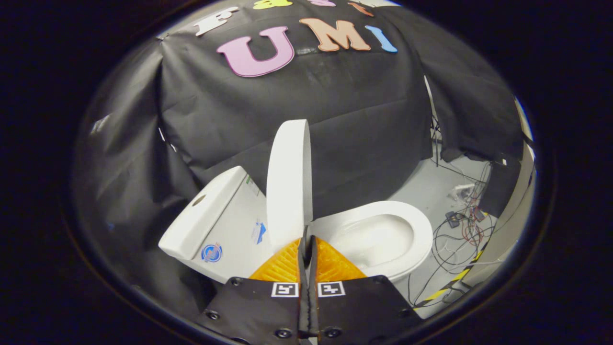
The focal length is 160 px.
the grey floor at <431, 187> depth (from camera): 35.5 inches.
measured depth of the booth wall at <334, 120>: 25.1 inches.
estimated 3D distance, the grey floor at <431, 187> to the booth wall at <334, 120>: 35.5 inches.
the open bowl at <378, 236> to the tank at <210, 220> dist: 19.6 inches.
